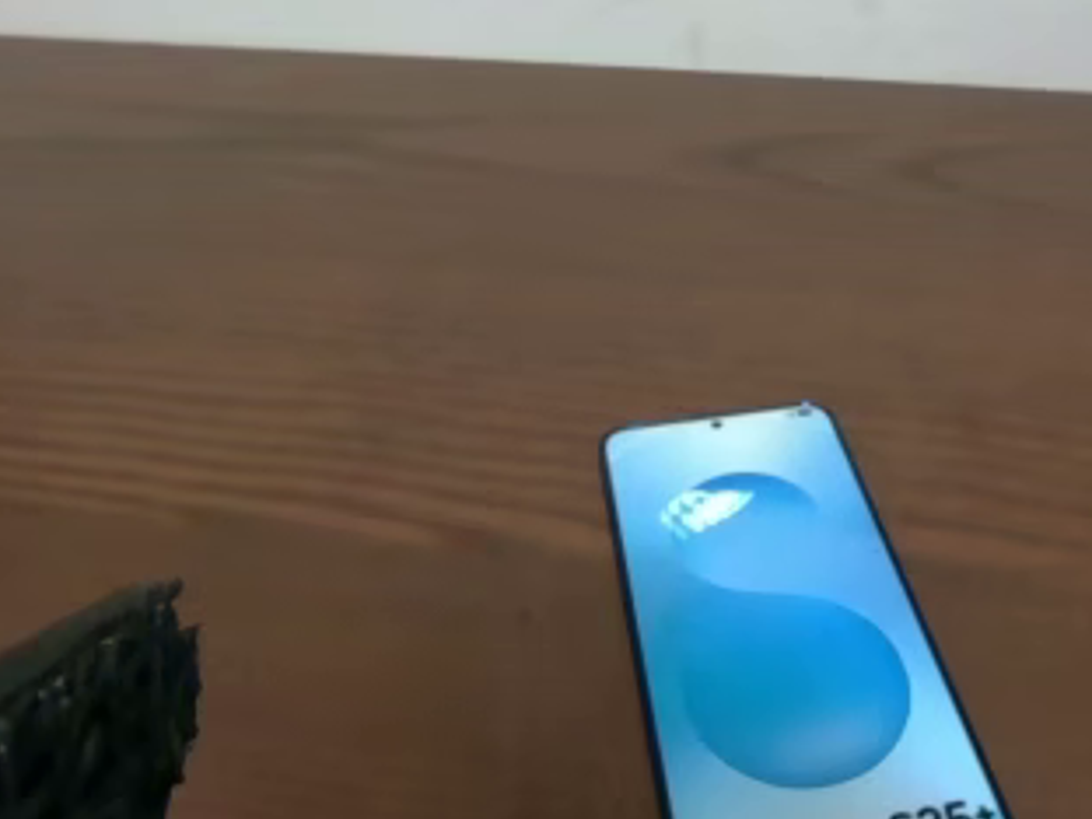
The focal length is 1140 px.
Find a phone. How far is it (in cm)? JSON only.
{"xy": [824, 775], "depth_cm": 25.7}
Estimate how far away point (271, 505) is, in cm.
33.5
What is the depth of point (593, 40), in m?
0.614
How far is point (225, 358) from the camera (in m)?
0.396
